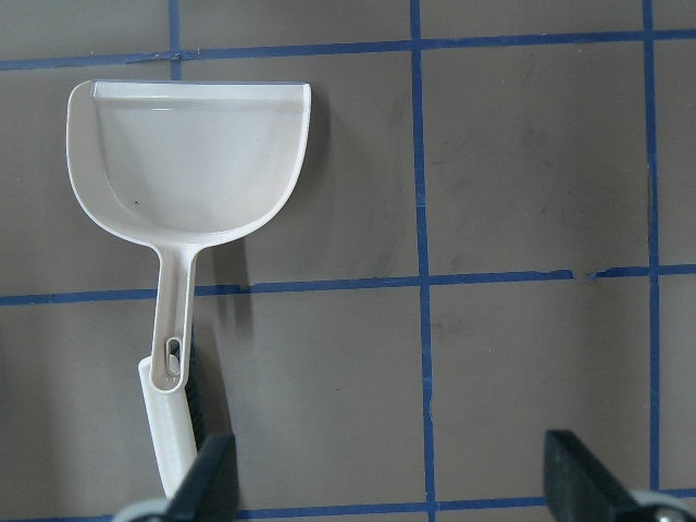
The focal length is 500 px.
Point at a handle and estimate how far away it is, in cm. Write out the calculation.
Position in the image: (177, 263)
Edge pixels: (169, 392), (177, 249)
Apparent span = √((177 - 169)² + (392 - 249)²) = 143 px
Real span ≈ 12.5 cm
Distance from the camera = focal length · real span / apparent span = 500 · 12.5 / 143 = 43.7 cm
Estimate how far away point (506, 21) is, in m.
0.50
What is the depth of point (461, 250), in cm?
51.5
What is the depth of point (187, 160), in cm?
50.8
